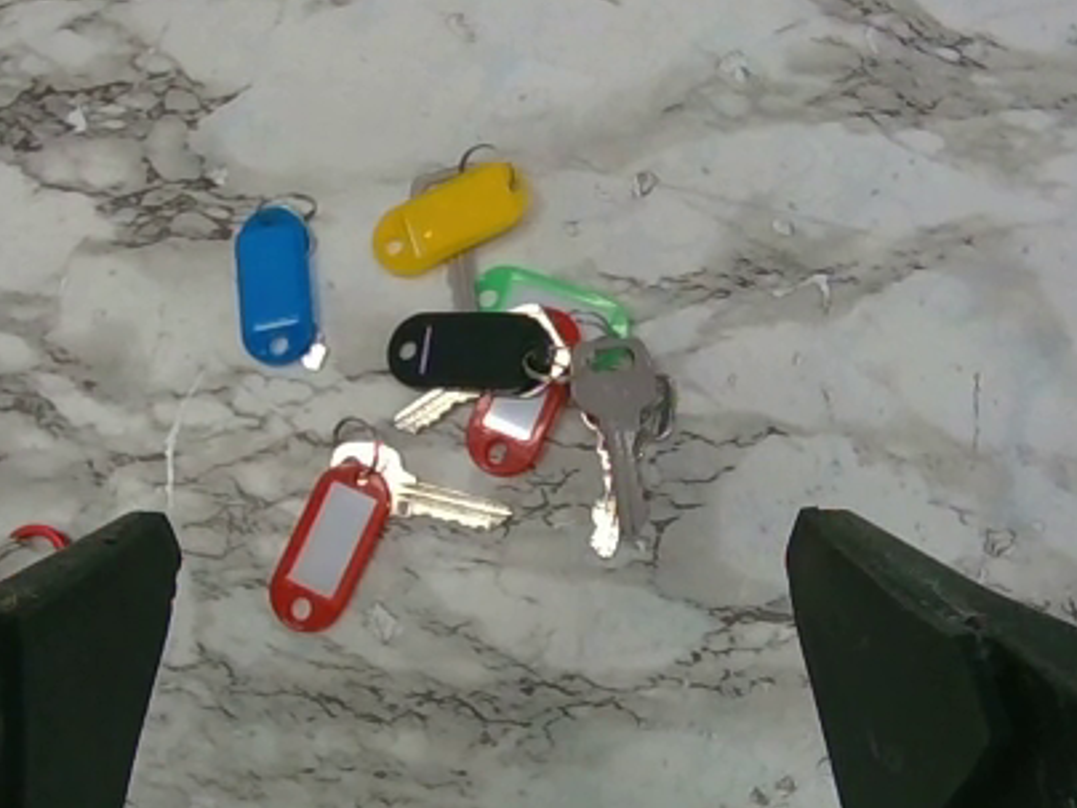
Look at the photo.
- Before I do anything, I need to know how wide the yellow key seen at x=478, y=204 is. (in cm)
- About 2.0 cm.
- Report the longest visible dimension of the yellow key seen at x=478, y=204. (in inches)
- Somewhere around 1.9 in.
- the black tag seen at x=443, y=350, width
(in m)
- Close to 0.021 m.
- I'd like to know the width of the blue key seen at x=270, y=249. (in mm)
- Around 23 mm across.
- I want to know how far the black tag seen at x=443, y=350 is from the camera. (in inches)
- Roughly 11.6 in from the viewpoint.
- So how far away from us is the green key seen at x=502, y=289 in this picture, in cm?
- 30.1 cm, roughly.
